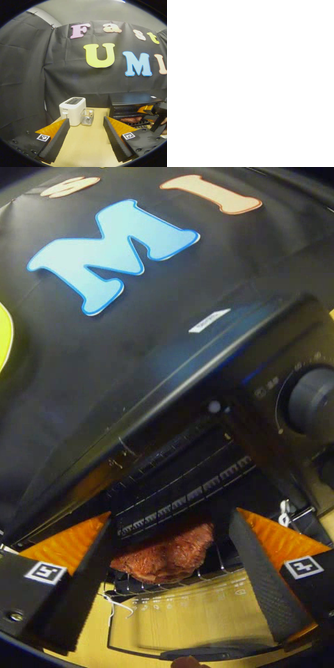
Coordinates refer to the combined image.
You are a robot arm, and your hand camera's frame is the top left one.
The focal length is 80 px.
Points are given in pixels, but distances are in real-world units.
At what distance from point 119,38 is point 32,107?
131.2 cm

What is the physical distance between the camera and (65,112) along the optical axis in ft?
1.318

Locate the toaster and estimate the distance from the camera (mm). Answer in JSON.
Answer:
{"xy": [72, 110], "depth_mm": 398}

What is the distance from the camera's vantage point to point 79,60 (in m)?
0.789

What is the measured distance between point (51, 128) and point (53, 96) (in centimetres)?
76.0

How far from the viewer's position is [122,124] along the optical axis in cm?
9.6

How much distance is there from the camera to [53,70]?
78.1 centimetres

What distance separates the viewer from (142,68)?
638 mm

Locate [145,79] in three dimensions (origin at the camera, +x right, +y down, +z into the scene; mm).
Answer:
(713, -60, 626)

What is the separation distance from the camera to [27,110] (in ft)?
1.639

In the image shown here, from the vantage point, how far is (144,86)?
0.631 meters

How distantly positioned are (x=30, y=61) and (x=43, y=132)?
2.559 feet

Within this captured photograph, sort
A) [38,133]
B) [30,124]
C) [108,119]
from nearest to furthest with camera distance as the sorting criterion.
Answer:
[38,133]
[108,119]
[30,124]

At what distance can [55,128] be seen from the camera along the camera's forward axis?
3.70 inches

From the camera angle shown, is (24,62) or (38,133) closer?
(38,133)

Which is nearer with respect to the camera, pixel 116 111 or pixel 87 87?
pixel 116 111

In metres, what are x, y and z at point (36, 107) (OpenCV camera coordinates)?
(-0.475, 0.270, 0.613)

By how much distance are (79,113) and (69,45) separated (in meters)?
0.872
